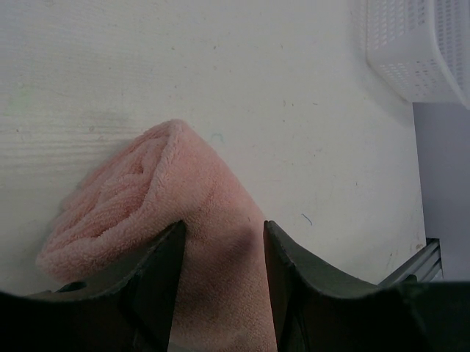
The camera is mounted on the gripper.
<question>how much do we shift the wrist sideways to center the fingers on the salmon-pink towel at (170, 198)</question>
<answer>2.4 cm to the left.</answer>
